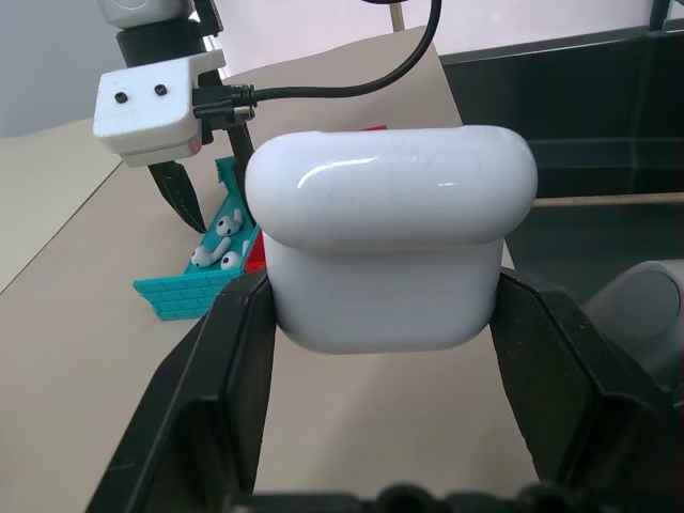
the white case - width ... 4.5 cm
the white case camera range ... 7.1 cm
